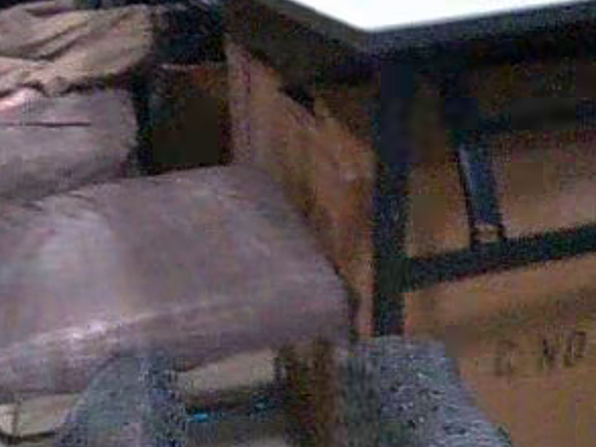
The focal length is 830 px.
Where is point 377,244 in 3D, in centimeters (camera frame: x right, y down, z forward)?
(6.7, 2.0, 73.5)

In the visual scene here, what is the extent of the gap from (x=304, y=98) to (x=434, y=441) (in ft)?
3.122

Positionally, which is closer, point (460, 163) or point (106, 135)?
point (460, 163)

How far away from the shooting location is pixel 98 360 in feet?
2.538

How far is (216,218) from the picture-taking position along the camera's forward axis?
3.176 feet

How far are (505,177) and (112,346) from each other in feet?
1.402

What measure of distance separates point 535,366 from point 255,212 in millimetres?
375

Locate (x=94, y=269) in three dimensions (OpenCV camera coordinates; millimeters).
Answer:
(-222, 49, 881)

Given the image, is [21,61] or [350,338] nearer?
[350,338]

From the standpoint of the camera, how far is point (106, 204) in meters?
1.027

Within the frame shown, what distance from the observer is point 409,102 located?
2.238 feet

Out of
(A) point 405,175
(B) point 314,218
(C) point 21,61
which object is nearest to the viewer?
(A) point 405,175

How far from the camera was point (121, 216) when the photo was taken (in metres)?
0.994

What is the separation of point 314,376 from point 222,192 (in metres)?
0.261

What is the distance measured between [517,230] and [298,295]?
9.70 inches

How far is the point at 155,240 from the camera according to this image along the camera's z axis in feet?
3.046

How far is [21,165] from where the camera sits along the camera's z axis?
1.186 meters

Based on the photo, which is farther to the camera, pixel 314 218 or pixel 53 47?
pixel 53 47

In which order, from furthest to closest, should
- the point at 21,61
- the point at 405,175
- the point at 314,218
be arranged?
1. the point at 21,61
2. the point at 314,218
3. the point at 405,175

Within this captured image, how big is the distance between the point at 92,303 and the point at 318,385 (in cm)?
34.9

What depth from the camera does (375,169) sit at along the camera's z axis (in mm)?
712

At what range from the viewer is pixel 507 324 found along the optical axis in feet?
3.140

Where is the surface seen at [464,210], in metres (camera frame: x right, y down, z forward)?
(0.159, -0.011, 0.839)
